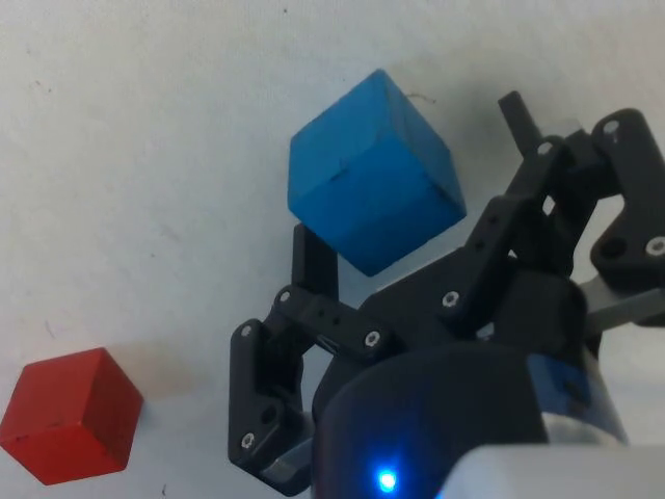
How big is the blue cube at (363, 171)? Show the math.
Physical size ≈ 6.9 cm
Endpoints: (319, 115), (421, 245)
Apparent size = √((421 - 319)² + (245 - 115)²) = 165 px
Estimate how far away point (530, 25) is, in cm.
24.6
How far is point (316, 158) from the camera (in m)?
0.243
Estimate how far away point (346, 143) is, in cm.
23.3
